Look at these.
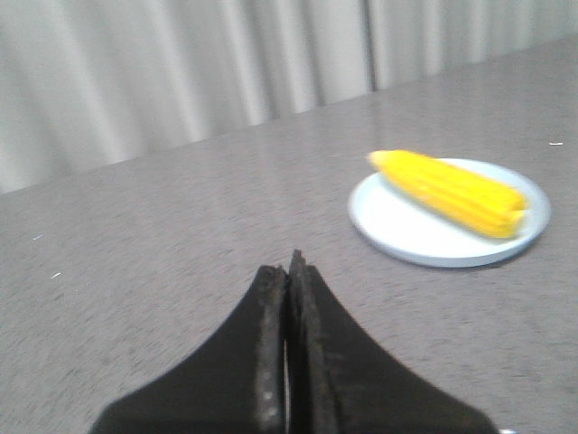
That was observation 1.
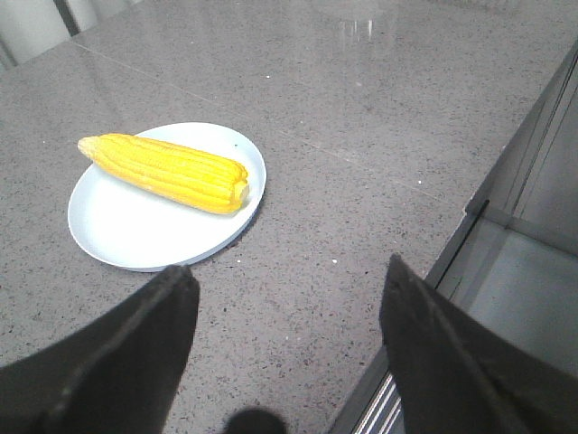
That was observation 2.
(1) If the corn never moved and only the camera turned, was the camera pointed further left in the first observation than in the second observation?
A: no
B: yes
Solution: B
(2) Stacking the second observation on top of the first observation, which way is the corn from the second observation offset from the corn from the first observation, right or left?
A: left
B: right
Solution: A
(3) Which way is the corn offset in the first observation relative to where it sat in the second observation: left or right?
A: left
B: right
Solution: B
